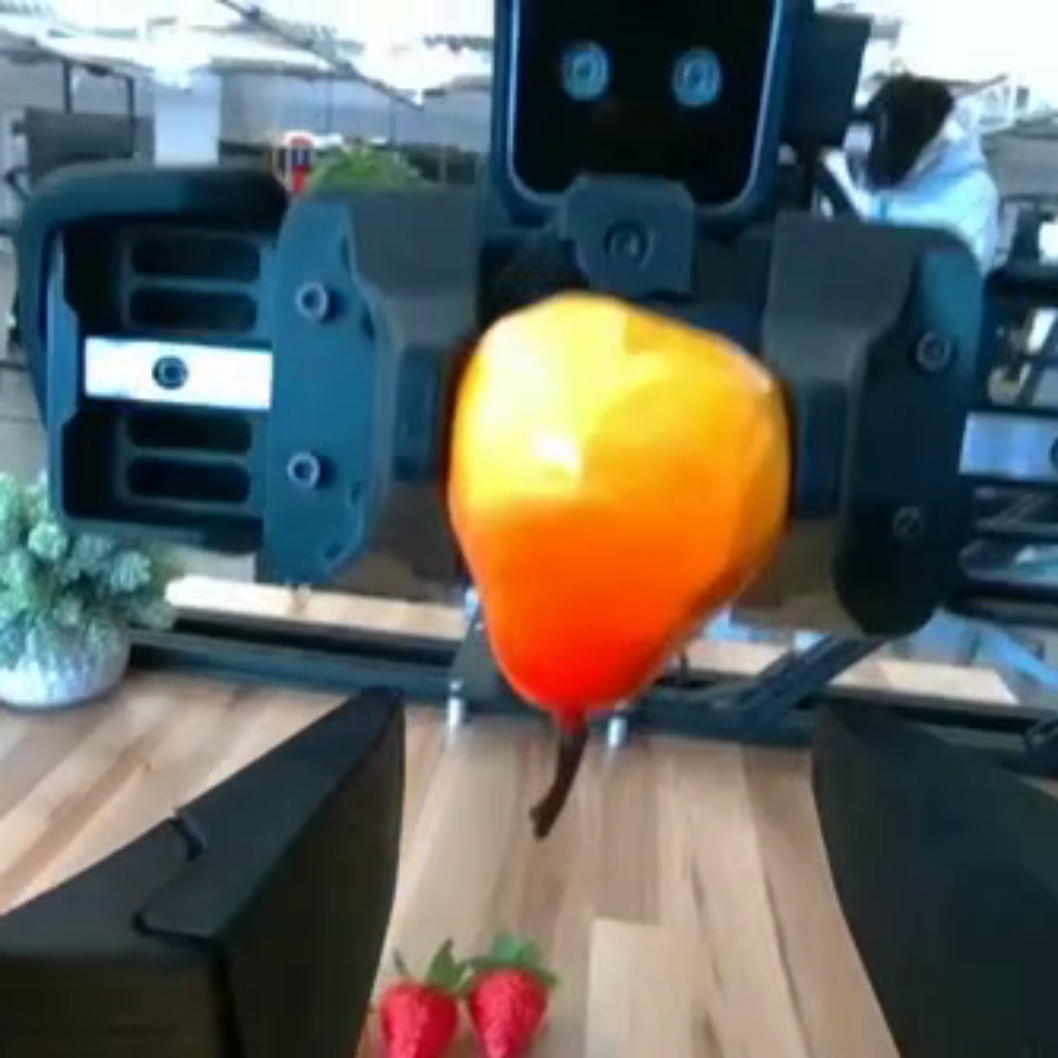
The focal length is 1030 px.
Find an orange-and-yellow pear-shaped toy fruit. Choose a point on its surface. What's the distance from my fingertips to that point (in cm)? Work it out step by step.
Where the fingertips would meet: pixel (614, 756), depth ≈ 11.0 cm
Orange-and-yellow pear-shaped toy fruit: pixel (622, 464), depth ≈ 8.4 cm
Forward = object depth - fingertip depth = 8.4 - 11.0 = -2.6 cm
Right of the fingertips ≈ -0.2 cm
Down from the fingertips ≈ -2.8 cm
Total distance = √(forward² + right² + down²) = √((-2.6)² + (-0.2)² + (-2.8)²) = 3.8 cm
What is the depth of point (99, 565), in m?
0.61
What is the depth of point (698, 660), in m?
0.76
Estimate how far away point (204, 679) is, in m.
0.71
